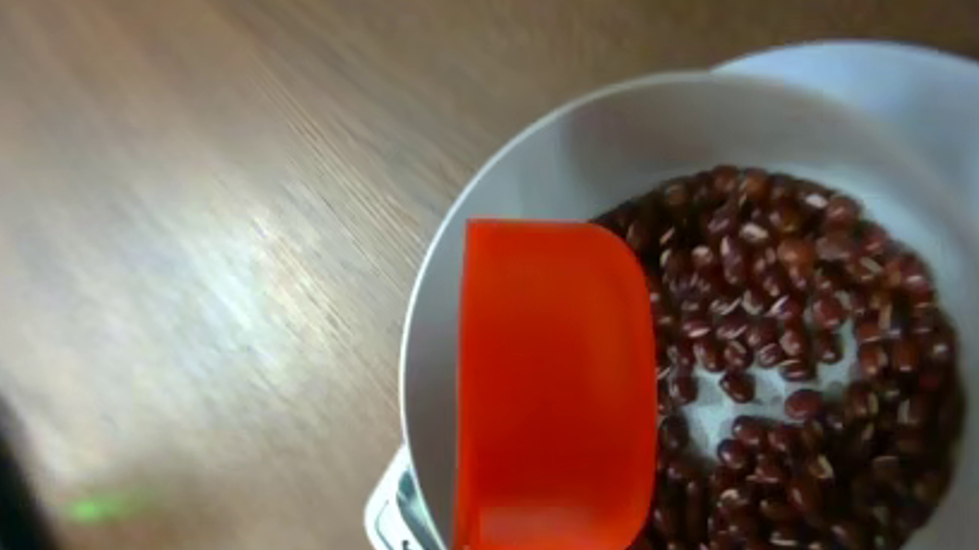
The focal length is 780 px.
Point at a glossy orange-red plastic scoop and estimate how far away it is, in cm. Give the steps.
Location: (555, 363)
Endpoints: (460, 394), (654, 398)
Size in the image = √((654 - 460)² + (398 - 394)²) = 194 px
Physical size ≈ 2.7 cm
Depth = focal length · physical size / size in the image = 780 · 2.7 / 194 = 10.9 cm
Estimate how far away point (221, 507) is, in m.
0.352
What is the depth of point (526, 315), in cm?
10.6
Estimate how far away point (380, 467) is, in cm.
29.7
